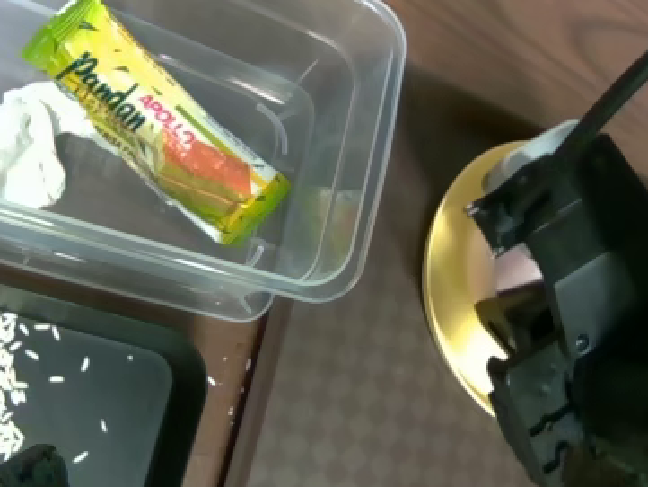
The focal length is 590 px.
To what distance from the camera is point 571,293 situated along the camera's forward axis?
208 millimetres

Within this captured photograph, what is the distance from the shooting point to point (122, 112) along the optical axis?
0.282m

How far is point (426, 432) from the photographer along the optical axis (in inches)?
13.23

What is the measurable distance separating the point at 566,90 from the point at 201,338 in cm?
31.8

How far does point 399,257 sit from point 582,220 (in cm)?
15.3

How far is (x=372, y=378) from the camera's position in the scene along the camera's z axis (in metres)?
0.330

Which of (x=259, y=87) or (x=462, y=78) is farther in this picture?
(x=462, y=78)

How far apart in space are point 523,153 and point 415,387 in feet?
0.560

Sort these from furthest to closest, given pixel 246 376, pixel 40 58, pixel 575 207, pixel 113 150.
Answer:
pixel 246 376, pixel 113 150, pixel 40 58, pixel 575 207

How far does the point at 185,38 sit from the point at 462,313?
214mm

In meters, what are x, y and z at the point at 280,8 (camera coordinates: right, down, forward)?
(-0.020, -0.105, 0.264)

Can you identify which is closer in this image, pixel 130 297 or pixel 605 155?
pixel 605 155

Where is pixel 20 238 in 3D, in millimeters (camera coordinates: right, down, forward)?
(-139, -2, 263)

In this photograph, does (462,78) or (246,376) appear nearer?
(246,376)

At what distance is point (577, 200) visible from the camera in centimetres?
20.5

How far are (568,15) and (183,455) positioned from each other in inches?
16.10

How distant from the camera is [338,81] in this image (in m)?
0.295

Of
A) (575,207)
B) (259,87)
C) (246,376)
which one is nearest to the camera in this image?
(575,207)

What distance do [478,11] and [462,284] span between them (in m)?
0.203

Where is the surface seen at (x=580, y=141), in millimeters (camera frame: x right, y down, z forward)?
(88, -35, 202)

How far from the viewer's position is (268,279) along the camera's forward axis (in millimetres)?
215

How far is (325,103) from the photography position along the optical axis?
31.7cm

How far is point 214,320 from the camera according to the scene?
0.303 m
